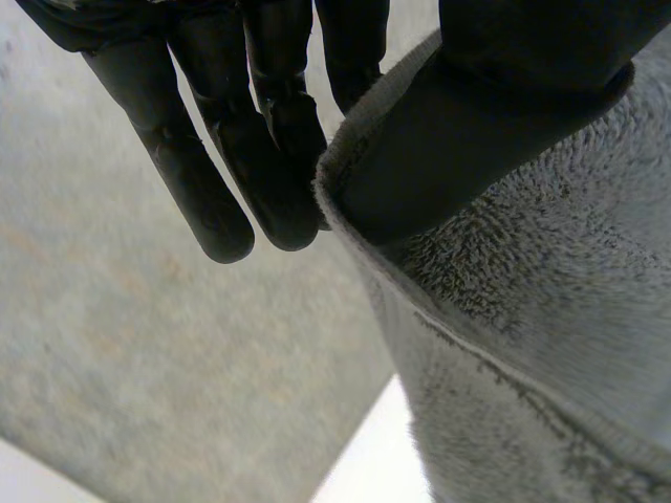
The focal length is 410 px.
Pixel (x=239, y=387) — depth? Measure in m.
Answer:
around 0.654 metres
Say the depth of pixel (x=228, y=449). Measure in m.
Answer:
around 0.642 metres
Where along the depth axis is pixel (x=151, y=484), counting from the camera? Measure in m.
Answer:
around 0.608 metres
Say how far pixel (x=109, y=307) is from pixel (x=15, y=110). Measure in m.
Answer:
around 0.317 metres
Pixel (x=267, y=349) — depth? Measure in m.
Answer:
around 0.671 metres
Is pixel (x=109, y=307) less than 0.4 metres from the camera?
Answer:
no
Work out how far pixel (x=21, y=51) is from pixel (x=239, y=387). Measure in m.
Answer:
around 0.598 metres
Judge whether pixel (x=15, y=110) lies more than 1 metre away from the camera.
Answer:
no
